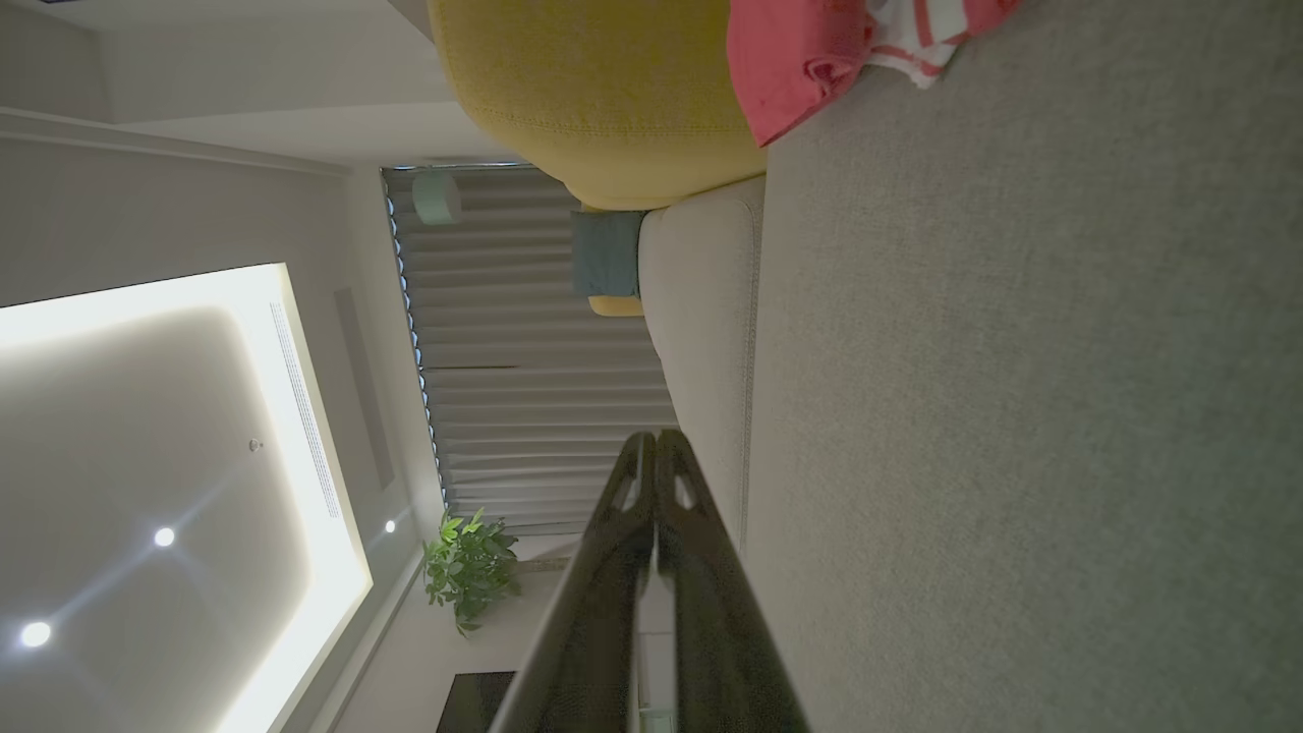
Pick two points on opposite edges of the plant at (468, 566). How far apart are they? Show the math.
Real size ≈ 71.8 cm
Edges: (430, 598), (507, 535)
Size in pixels = √((507 - 430)² + (598 - 535)²) = 99 px
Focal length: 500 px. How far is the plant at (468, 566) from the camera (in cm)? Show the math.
Distance from the camera = focal length · real size / size in pixels = 500 · 71.8 / 99 = 362.6 cm
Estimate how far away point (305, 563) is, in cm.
308.8
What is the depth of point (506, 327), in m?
3.829
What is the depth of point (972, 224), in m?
0.155
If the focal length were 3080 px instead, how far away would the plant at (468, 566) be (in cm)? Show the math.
Distance from the camera = focal length · real size / size in pixels = 3080 · 71.8 / 99 = 2233.8 cm
